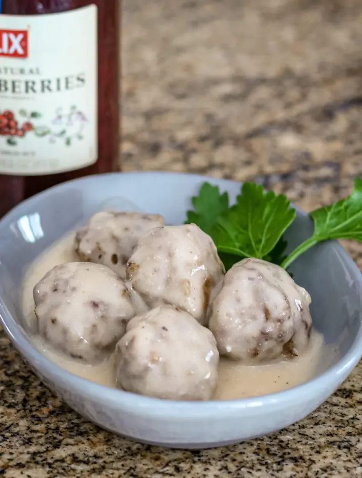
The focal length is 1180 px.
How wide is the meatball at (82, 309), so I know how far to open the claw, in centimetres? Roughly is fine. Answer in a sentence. I'd say 4cm.
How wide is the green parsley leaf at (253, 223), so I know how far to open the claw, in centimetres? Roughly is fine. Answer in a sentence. I'd say 4cm.
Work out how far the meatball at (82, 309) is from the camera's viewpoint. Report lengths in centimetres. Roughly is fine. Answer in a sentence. It's roughly 44cm from the lens.
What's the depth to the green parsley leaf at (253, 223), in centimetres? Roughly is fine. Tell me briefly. Looks like 51cm.
